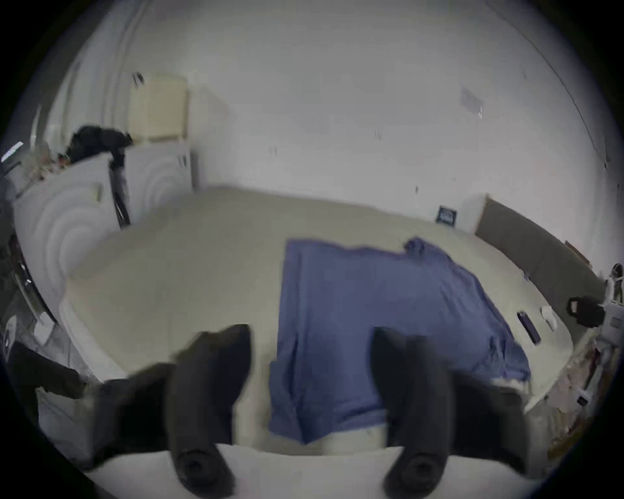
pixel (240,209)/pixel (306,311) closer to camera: pixel (306,311)
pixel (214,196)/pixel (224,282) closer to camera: pixel (224,282)
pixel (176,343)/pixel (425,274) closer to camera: pixel (176,343)
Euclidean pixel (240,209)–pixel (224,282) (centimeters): 51.2
